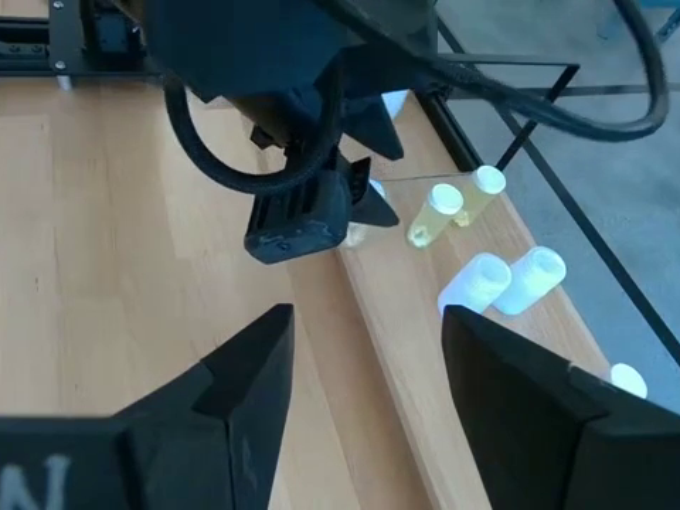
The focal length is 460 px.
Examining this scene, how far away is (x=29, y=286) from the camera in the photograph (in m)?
0.352

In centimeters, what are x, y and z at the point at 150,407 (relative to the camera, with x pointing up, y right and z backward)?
(-2.1, -2.6, -6.1)

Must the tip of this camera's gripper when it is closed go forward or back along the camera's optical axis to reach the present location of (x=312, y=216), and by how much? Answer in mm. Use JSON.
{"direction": "forward", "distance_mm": 98}

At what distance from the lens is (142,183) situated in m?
0.432

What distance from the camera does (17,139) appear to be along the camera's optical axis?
423 millimetres

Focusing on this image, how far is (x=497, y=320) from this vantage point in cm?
38.9

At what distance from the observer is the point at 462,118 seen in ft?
6.793

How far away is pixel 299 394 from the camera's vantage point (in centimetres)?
36.0

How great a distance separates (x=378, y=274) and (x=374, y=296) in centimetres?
2.3

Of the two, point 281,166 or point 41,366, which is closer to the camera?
point 41,366

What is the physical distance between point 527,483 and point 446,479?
0.874 ft

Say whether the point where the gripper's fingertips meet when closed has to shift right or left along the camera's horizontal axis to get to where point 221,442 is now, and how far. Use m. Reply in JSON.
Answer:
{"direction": "left", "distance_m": 0.021}

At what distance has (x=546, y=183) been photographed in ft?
6.400

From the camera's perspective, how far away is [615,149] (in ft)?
7.295

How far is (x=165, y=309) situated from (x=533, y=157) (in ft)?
6.523

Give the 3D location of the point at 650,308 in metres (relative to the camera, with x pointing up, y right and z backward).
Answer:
(-0.192, 1.123, -1.693)

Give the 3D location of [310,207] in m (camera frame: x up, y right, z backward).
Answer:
(0.022, -0.014, -0.214)

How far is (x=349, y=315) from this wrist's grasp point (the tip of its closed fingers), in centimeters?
30.2

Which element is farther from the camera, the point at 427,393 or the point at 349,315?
the point at 349,315

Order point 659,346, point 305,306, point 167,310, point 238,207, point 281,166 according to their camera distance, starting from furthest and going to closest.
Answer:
1. point 659,346
2. point 281,166
3. point 238,207
4. point 305,306
5. point 167,310

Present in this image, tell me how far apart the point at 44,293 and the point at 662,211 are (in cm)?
235.7

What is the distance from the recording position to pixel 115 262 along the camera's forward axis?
1.253ft

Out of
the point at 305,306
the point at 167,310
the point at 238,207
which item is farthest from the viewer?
the point at 238,207

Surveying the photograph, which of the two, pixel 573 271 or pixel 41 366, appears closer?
pixel 41 366

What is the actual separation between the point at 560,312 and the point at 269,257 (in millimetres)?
293

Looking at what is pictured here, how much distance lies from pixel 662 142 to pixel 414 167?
243.3cm

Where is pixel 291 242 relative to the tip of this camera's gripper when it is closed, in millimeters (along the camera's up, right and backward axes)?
(23, -30, -109)
